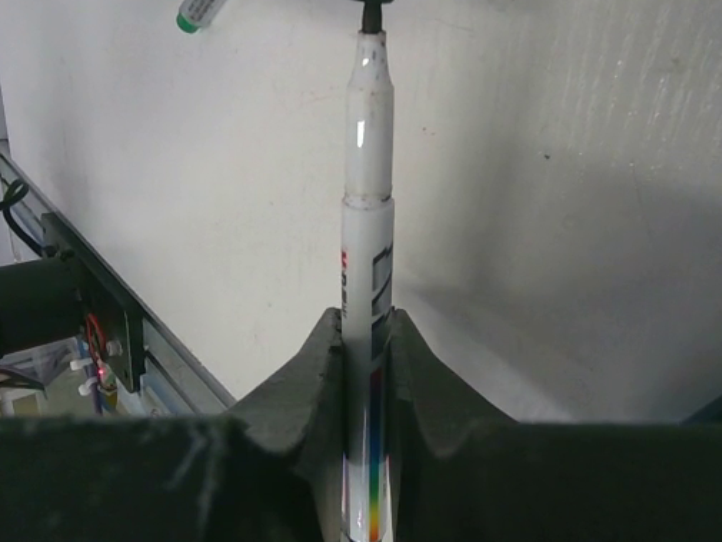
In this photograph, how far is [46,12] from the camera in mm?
375

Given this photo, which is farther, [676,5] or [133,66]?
[133,66]

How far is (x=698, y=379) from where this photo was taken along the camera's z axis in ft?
0.341

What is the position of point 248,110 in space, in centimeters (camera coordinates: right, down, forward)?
(-4.2, -6.0, 20.6)

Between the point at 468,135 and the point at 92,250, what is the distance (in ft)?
1.147

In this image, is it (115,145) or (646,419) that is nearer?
(646,419)

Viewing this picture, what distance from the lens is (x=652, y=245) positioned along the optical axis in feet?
0.345

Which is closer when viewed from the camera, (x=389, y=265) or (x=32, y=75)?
(x=389, y=265)

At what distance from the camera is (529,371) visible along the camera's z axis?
5.25 inches

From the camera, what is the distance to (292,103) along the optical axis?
0.603 ft

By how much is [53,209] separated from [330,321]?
42.7cm

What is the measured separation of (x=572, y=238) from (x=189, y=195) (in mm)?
191

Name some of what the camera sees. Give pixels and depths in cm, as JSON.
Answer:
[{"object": "white-barrelled pen", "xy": [365, 168], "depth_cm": 9.5}]

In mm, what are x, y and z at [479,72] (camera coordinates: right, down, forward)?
(27, -46, 127)

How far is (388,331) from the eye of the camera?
11.5 cm

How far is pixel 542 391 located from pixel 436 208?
0.053 meters

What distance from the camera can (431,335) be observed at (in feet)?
0.515

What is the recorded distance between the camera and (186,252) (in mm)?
275
